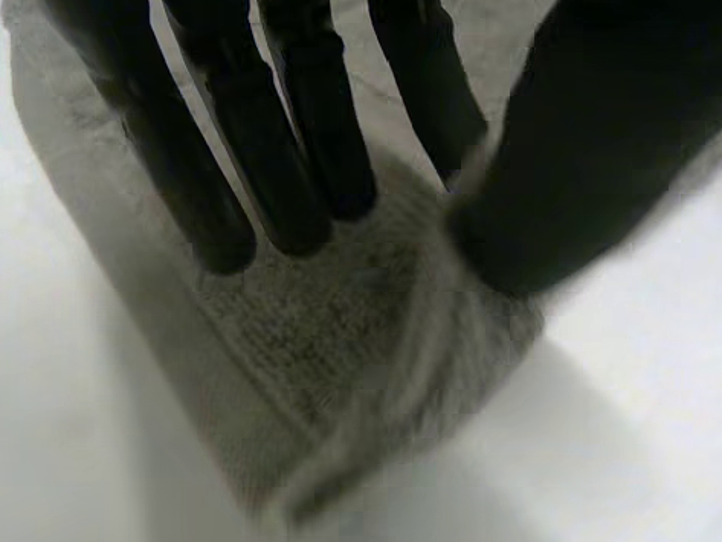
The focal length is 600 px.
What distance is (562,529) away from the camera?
0.143 m

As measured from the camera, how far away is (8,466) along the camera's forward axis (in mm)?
153

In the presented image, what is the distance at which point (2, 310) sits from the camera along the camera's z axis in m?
0.185

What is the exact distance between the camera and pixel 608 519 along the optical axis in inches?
5.64

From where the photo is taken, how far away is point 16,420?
0.161 metres

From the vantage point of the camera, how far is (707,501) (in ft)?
0.475

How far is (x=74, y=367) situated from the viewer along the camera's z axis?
17.0cm

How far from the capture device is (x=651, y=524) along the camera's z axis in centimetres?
14.2

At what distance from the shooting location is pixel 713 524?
0.141m
